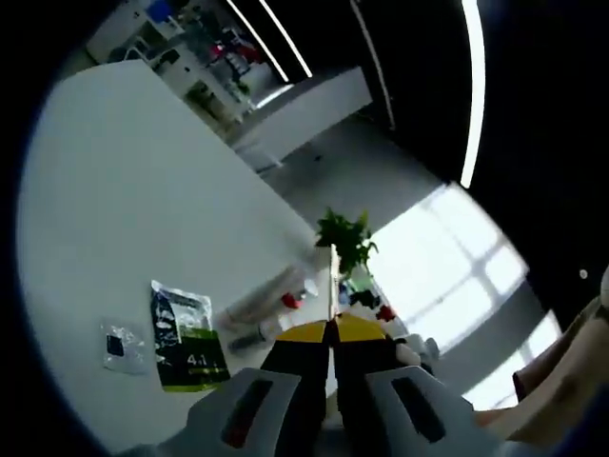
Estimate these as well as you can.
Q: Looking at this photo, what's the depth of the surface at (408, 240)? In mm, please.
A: Roughly 2373 millimetres.
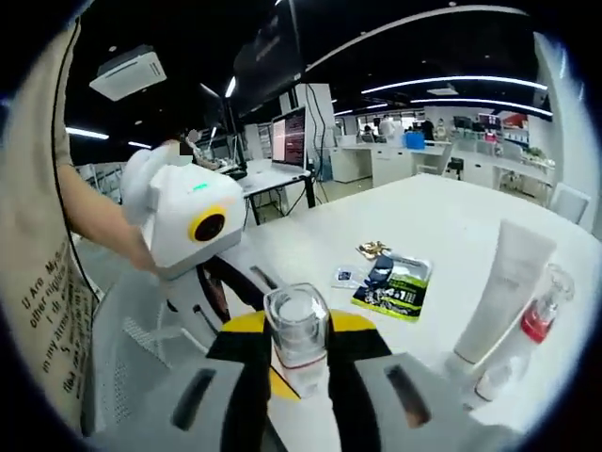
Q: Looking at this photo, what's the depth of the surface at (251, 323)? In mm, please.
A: Roughly 91 millimetres.
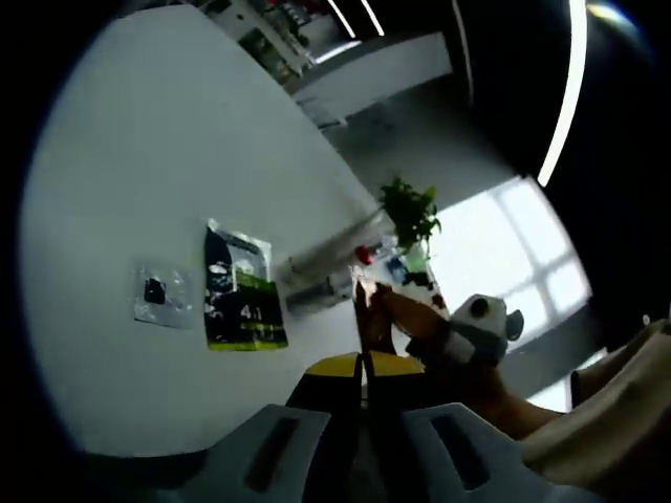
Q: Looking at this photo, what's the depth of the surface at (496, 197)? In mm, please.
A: Roughly 2210 millimetres.
